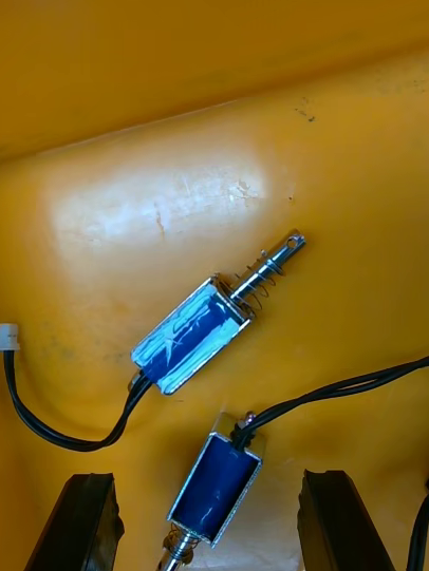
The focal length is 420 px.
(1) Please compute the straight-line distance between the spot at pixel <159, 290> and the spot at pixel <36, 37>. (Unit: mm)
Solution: Roughly 67 mm.
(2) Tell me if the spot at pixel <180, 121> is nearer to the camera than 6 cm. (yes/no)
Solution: No.
